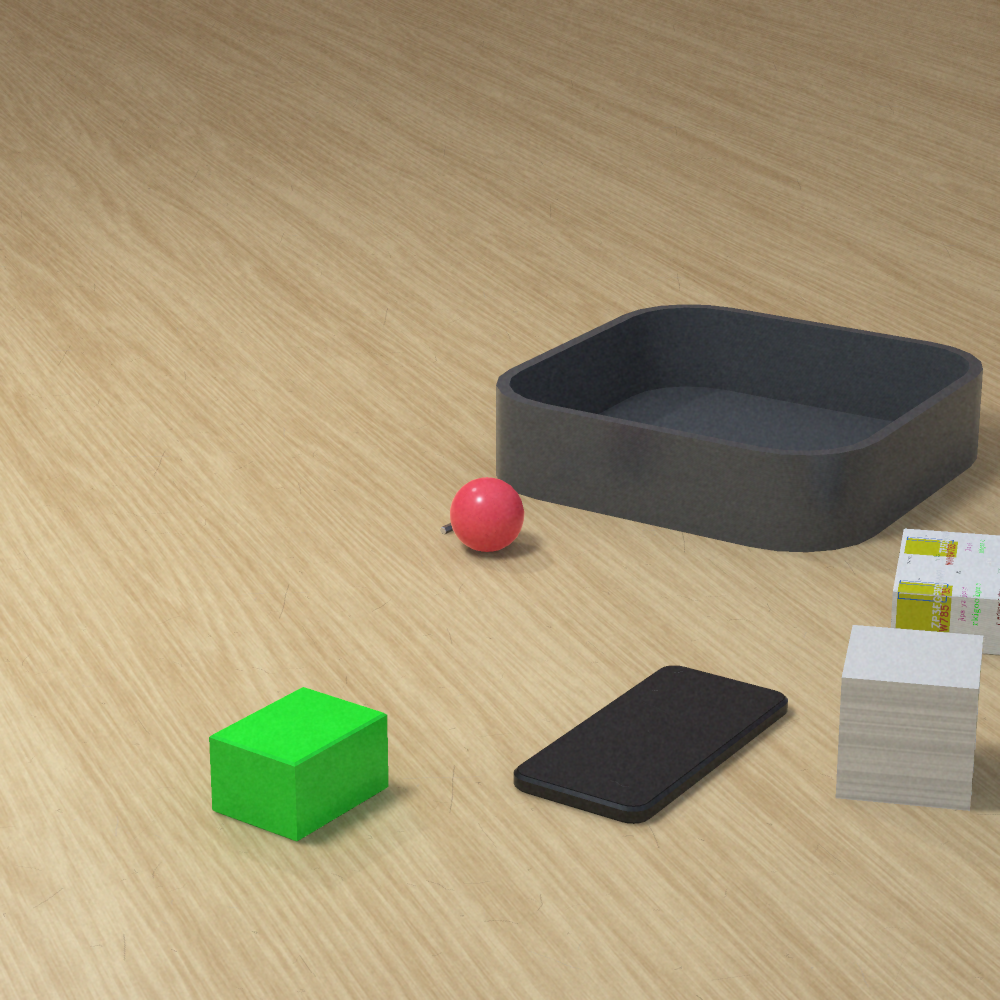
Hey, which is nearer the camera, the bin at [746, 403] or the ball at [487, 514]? ball
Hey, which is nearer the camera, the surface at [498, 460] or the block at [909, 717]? block at [909, 717]
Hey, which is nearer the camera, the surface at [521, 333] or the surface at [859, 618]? surface at [859, 618]
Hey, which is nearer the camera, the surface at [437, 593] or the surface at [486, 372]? surface at [437, 593]
